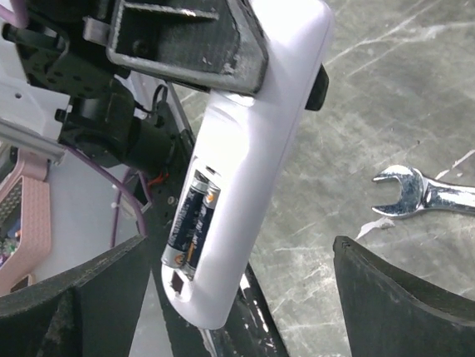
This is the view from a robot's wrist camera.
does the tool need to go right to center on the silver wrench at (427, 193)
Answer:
Yes
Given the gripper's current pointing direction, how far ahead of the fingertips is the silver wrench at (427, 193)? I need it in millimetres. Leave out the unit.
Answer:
98
